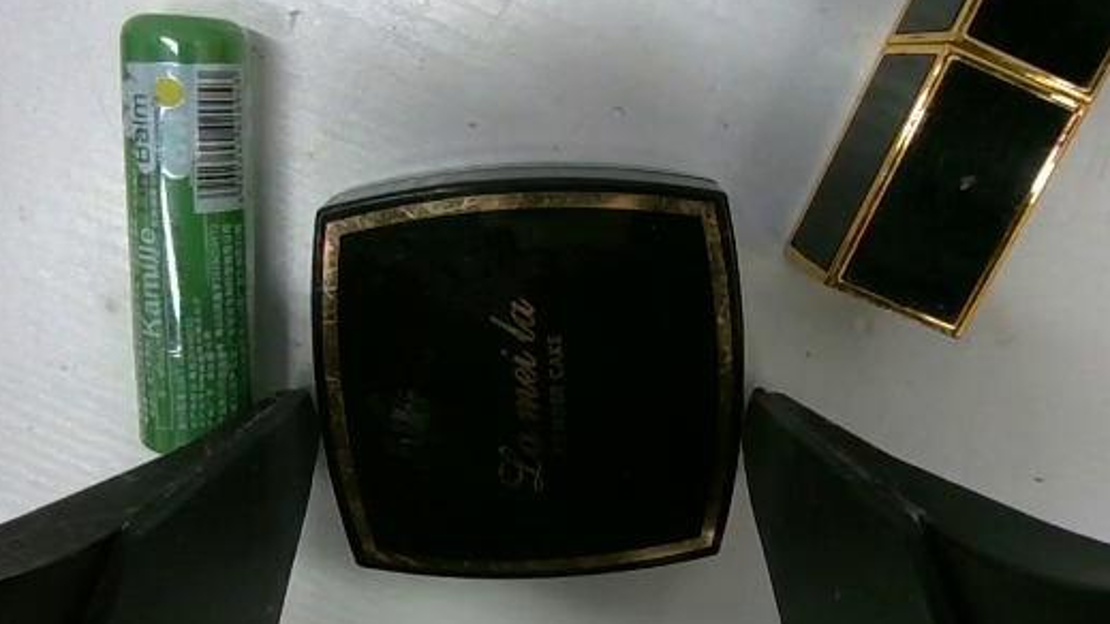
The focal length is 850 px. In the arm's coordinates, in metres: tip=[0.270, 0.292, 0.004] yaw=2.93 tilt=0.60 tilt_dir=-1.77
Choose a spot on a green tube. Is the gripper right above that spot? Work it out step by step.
Green tube: pixel (182, 60)
Going straight down, the gripper lands at: (525, 409)
Gap right in the image ≈ -0.048 m
Gap up in the image ≈ 0.060 m
Image right, in the arm's axes = (cos(yaw), sin(yaw)) = (cos(2.93), sin(2.93)) = (-0.978, 0.210)
Image up, in the arm's axes = (-sin(yaw), cos(yaw)) = (-0.210, -0.978)
Move = gap right × image right + gap up × image up = -0.048 × (-0.978, 0.210) + 0.060 × (-0.210, -0.978) = (0.034, -0.069) m
Goal = tip + move = (0.270, 0.292) + (0.034, -0.069) = (0.304, 0.223) m
Length of the move = √(0.034² + (-0.069)²) = 0.077 m
Lined up (within 0.02 m)? 0.077 ≥ 0.02, so no
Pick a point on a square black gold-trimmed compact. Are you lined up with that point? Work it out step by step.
Square black gold-trimmed compact: pixel (529, 325)
Going straight down, the gripper lands at: (525, 409)
Gap right in the image ≈ 0.001 m
Gap up in the image ≈ 0.021 m
Image right, in the arm's axes = (cos(yaw), sin(yaw)) = (cos(2.93), sin(2.93)) = (-0.978, 0.210)
Image up, in the arm's axes = (-sin(yaw), cos(yaw)) = (-0.210, -0.978)
Move = gap right × image right + gap up × image up = 0.001 × (-0.978, 0.210) + 0.021 × (-0.210, -0.978) = (-0.005, -0.020) m
Goal = tip + move = (0.270, 0.292) + (-0.005, -0.020) = (0.265, 0.272) m
Length of the move = √((-0.005)² + (-0.020)²) = 0.021 m
Lined up (within 0.02 m)? 0.021 ≥ 0.02, so no
